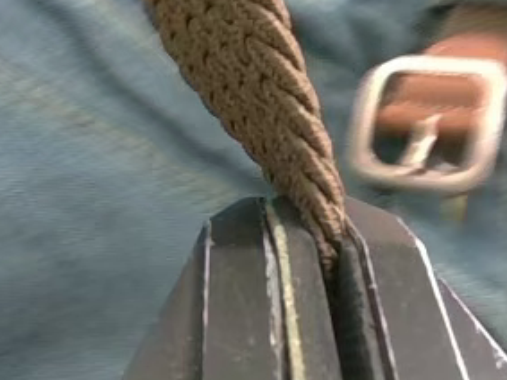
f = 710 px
### Find the true width of the buckle @ column 412, row 172. I need it in centimeters.
4.6

### How far is the brown strap @ column 479, row 31 located from the buckle @ column 412, row 172? I need it in centimeters.
7.3

### Tell me which of the brown strap @ column 479, row 31 and the buckle @ column 412, row 172 sits nearer to the lens.
buckle

